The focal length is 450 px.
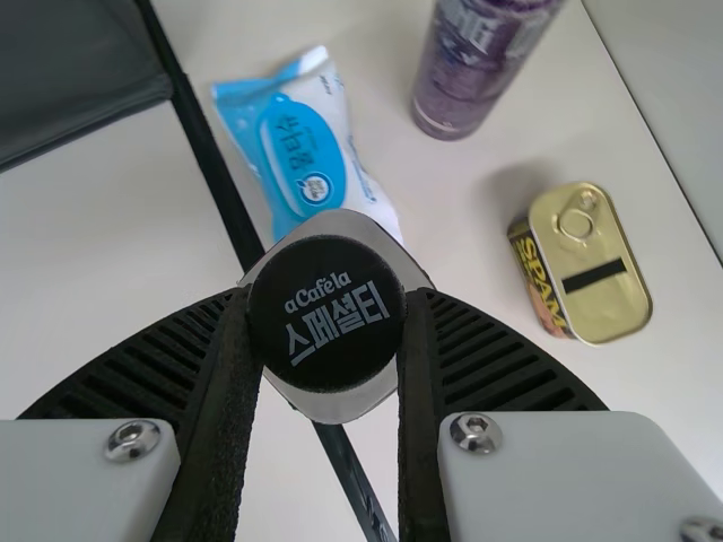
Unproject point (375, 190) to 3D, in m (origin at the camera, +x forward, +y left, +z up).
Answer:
(0.280, -0.008, 0.051)

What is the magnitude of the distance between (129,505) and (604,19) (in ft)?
1.399

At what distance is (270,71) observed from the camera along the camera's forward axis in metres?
0.336

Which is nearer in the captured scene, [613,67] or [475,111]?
[475,111]

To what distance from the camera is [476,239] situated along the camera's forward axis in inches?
12.89

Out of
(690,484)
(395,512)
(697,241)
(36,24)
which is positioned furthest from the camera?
(697,241)

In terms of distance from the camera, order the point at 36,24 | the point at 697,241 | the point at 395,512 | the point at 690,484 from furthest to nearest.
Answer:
1. the point at 697,241
2. the point at 395,512
3. the point at 36,24
4. the point at 690,484

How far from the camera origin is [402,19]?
344 mm

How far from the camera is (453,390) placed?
8.1cm

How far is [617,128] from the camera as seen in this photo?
340 mm

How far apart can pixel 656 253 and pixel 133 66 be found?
1.306ft

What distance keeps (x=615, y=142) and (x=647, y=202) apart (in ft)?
0.171

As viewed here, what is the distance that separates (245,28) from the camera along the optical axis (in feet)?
1.114

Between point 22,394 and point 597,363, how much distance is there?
410mm

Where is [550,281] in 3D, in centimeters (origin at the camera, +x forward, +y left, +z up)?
(28.1, -11.9, -0.7)

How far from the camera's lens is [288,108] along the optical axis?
0.899 feet

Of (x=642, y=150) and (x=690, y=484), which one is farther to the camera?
(x=642, y=150)

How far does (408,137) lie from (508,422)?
0.296m

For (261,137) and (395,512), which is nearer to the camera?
(261,137)

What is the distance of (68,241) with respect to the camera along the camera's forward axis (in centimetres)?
31.8

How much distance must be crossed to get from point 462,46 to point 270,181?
0.131 metres

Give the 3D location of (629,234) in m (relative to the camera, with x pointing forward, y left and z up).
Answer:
(0.331, -0.201, 0.027)

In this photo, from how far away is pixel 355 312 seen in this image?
0.105 meters
